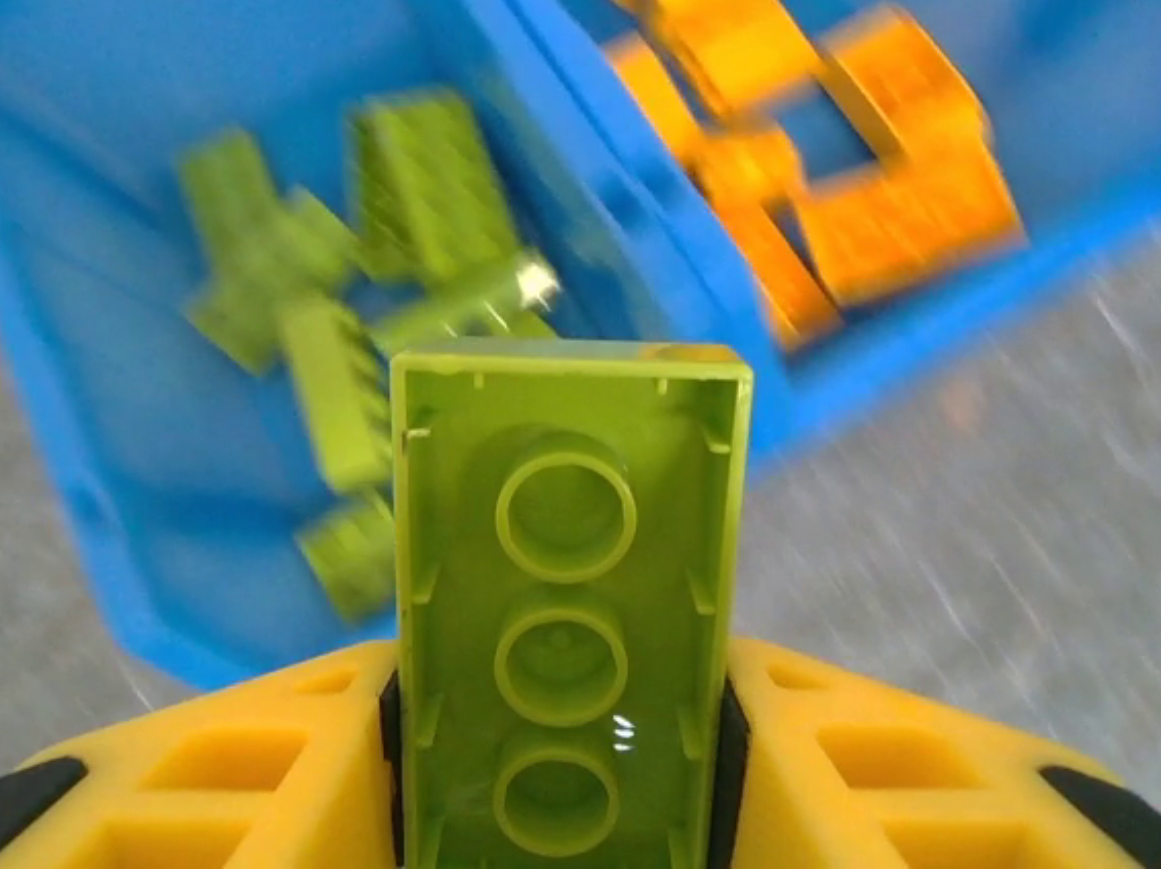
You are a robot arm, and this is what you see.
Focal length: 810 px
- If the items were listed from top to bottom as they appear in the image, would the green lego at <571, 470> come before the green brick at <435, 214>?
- no
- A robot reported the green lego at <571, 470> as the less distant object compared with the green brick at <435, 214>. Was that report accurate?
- yes
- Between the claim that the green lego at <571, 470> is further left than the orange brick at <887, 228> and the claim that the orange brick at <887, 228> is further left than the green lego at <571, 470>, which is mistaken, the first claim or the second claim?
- the second claim
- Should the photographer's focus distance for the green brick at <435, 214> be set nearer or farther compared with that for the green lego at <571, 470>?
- farther
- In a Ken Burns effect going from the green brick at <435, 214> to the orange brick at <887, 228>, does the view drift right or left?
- right
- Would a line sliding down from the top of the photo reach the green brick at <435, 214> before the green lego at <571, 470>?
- yes
